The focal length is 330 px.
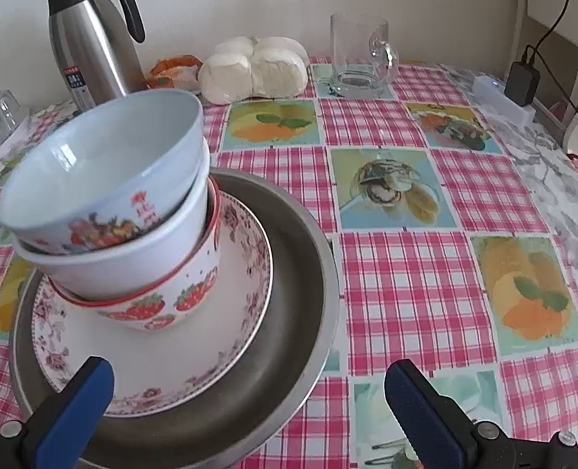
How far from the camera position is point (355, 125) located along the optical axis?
1.257 ft

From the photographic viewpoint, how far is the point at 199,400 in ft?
0.551

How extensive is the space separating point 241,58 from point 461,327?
1.310 feet

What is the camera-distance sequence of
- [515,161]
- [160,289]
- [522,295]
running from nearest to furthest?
[160,289] → [522,295] → [515,161]

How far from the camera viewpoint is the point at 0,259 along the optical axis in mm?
284

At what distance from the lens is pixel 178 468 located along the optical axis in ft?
0.384

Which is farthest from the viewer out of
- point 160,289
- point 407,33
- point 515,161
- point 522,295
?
point 407,33

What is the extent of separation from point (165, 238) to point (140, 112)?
92 millimetres

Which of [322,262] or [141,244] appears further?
[322,262]

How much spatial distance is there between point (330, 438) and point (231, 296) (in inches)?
4.47

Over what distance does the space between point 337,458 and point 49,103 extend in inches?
33.44

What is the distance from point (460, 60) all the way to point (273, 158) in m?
0.531

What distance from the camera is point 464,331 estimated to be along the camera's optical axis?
220 millimetres

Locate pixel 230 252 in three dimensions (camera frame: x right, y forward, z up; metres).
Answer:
(-0.042, 0.229, -0.013)

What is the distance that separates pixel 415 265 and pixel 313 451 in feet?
0.543

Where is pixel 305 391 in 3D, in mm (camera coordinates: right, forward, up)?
(9, 141, -73)

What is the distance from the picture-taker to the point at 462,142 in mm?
365

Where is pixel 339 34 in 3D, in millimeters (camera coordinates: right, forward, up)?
(75, 378, 269)

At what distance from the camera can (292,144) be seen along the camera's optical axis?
366mm

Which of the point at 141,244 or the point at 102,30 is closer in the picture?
the point at 141,244

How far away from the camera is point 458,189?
31.6cm

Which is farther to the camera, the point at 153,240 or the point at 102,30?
the point at 102,30

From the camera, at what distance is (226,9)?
0.500 m
